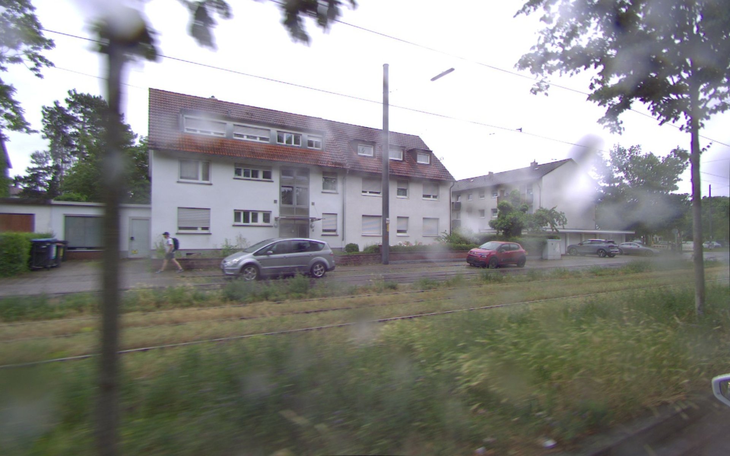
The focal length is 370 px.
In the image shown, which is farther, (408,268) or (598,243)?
(598,243)

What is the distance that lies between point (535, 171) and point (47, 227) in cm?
4816

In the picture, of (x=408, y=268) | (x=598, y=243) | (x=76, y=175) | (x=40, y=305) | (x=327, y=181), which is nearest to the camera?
(x=40, y=305)

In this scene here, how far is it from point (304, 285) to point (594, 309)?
23.2ft

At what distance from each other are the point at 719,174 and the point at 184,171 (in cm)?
2316

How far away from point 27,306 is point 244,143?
1741 cm

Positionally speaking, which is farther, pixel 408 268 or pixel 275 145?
pixel 275 145

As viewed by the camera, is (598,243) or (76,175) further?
(76,175)

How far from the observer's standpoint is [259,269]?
48.2 feet

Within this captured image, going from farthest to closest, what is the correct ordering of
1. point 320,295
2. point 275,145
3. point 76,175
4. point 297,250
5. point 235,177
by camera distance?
1. point 76,175
2. point 275,145
3. point 235,177
4. point 297,250
5. point 320,295

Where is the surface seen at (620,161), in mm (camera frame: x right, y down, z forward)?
(32135, -8466, 47625)

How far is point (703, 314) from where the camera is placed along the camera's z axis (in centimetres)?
519

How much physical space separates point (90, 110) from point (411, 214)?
28.2 meters

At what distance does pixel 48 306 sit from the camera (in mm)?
7823

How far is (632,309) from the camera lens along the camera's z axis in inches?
214

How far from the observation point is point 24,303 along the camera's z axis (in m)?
7.59

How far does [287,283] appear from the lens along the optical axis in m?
10.8

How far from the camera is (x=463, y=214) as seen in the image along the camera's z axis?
58612 millimetres

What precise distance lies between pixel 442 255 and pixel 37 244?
21.0 meters

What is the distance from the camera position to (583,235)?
41.6 meters

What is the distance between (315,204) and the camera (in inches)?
1013

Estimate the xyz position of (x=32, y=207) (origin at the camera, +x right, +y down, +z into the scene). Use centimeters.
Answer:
(-1734, -114, 1932)

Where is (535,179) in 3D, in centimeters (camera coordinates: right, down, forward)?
(2121, -630, 4747)
